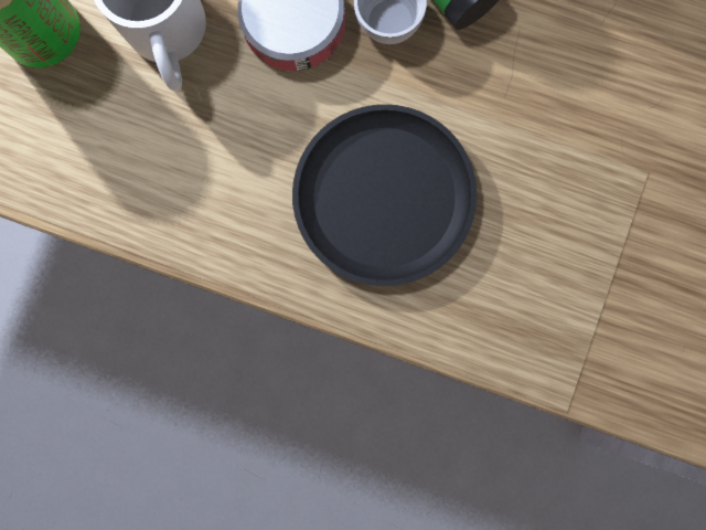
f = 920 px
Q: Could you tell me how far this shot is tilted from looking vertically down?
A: 7°
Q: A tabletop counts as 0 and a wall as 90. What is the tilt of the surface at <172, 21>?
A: 90°
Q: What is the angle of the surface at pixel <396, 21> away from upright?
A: 90°
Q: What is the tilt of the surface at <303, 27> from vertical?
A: 90°
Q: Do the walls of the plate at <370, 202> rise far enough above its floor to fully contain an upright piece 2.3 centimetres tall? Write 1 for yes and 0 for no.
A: 0
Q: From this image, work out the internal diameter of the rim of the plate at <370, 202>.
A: 13.7 centimetres
